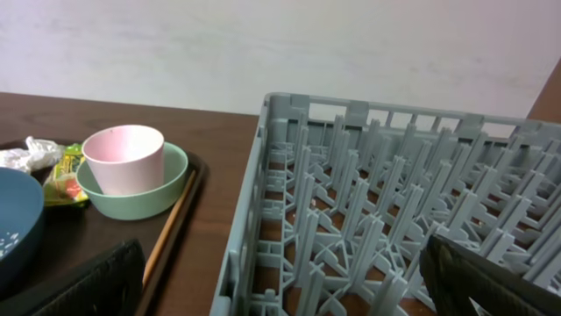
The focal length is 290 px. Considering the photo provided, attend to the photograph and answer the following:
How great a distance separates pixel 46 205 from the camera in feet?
1.02

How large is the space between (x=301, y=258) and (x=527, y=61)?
24.31 inches

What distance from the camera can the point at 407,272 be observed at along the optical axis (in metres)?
0.27

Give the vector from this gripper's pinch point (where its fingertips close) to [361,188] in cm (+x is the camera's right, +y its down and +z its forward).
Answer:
(8.0, -0.5, 17.6)

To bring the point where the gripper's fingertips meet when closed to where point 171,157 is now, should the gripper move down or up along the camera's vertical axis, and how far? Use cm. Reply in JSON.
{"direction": "up", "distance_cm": 3.4}

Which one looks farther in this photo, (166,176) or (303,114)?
(303,114)

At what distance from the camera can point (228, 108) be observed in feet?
2.00

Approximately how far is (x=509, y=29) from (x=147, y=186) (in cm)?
66.4

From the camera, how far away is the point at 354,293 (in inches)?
10.29

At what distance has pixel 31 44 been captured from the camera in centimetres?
55.4

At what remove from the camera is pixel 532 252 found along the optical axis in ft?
1.01

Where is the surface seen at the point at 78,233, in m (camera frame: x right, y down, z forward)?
(-0.208, 0.080, 0.293)

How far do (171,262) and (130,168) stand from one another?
99 millimetres

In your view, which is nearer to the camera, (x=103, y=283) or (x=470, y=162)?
(x=103, y=283)

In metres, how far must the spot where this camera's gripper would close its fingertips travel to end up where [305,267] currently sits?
0.17

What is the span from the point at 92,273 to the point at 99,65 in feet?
2.06

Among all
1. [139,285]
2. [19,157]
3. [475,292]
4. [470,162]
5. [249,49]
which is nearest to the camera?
[475,292]

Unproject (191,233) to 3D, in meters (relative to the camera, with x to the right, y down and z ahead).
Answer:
(-0.094, 0.084, 0.310)

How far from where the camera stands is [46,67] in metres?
0.58

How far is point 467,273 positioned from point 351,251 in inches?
9.19

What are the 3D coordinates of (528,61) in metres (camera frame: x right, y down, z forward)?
(0.487, -0.184, 0.548)

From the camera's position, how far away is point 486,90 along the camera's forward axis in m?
0.58

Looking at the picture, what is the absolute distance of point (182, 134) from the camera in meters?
0.51

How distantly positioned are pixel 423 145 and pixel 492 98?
359 mm

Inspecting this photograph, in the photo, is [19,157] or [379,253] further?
[19,157]

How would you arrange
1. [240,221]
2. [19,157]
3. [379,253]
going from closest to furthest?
[240,221]
[379,253]
[19,157]

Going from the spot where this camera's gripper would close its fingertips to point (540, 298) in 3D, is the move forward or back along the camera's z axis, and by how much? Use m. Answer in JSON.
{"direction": "back", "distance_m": 0.038}
